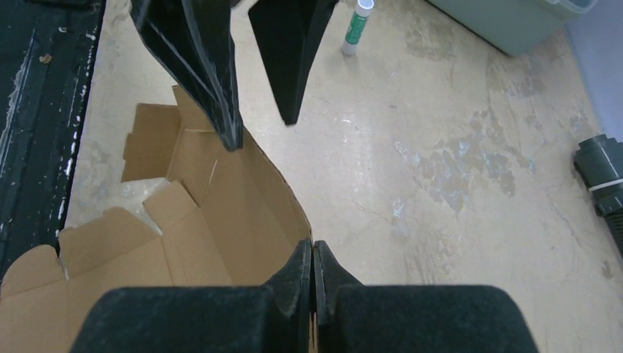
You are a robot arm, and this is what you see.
### In a 180-degree rotated copy of this photo, is the gripper to the right of the small white-and-green tube at (355,33)?
yes

### To set a sponge in the opposite half of the image from the part of the cardboard at (117,246), should the robot put it in the right or left half?
right

